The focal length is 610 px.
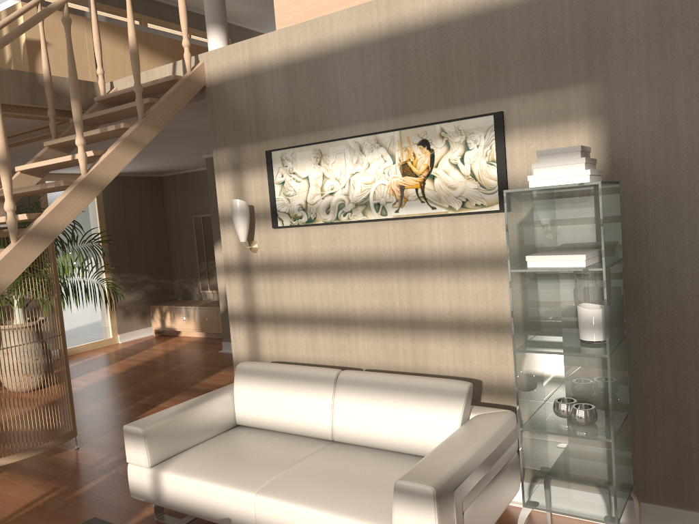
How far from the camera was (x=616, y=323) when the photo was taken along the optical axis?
7.67 feet

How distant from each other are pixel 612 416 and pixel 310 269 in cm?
199

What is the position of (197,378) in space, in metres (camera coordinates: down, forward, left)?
(1.20, 6.26, 1.57)

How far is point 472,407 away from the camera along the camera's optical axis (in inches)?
115

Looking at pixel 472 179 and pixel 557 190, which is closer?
pixel 557 190

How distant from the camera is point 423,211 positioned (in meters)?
3.24

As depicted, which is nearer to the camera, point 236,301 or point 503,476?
point 503,476

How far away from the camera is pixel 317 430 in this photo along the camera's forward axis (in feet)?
10.4

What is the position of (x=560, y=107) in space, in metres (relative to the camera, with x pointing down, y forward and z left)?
(-0.72, 2.81, -0.98)

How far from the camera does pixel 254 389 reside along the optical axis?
11.3 ft

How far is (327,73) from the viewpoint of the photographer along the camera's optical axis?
3496 mm

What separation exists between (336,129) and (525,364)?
1.75 meters

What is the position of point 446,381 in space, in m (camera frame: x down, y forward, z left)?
(0.56, 2.85, -0.46)

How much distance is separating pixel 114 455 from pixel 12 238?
6.44 feet

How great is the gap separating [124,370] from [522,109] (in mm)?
5567

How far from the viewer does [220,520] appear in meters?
2.76

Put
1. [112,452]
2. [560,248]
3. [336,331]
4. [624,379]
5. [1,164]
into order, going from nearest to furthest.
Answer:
[624,379] < [560,248] < [1,164] < [336,331] < [112,452]

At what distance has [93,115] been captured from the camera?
407 cm

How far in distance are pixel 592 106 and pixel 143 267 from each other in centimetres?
756

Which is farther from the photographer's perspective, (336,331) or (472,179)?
(336,331)

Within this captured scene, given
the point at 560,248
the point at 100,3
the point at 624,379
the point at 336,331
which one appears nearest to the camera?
the point at 624,379

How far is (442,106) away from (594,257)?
1.21 metres

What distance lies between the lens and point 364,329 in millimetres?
3551
